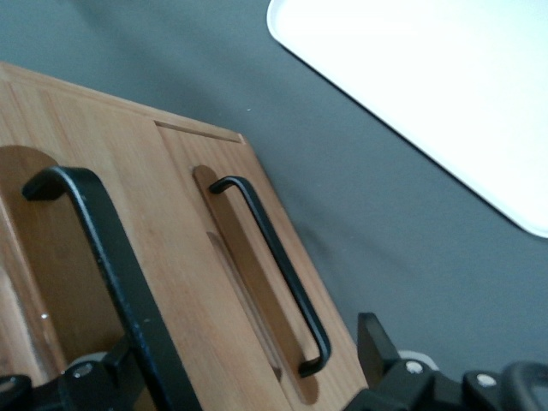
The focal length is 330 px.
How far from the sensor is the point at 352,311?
1.221 ft

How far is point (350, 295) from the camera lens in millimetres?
371

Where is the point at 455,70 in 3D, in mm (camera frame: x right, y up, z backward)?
(169, 129, -312)

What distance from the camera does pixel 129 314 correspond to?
4.87 inches

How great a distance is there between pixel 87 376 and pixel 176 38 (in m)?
0.441

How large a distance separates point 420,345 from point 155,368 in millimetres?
311

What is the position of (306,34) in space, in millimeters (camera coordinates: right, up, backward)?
(31, 190, -364)

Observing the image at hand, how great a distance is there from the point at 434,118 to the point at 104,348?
32.6 centimetres

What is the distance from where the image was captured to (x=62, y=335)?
0.129 m

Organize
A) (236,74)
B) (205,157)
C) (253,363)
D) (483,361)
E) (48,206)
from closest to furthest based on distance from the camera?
(48,206)
(253,363)
(205,157)
(483,361)
(236,74)

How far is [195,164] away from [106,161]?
0.291 ft

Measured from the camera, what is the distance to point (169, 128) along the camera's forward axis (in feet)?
0.902

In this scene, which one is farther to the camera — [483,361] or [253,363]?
[483,361]

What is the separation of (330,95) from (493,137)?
165 mm

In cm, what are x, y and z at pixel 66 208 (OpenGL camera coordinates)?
(-10.1, -0.1, -15.6)

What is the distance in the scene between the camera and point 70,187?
5.26 inches

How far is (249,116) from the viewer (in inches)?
15.80

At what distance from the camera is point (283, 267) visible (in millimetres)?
269

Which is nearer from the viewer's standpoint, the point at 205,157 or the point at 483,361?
the point at 205,157

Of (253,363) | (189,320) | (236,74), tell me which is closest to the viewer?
(189,320)

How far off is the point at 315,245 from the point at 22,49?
59.1cm

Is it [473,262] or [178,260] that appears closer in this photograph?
[178,260]

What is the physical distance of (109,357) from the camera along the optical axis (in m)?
0.106
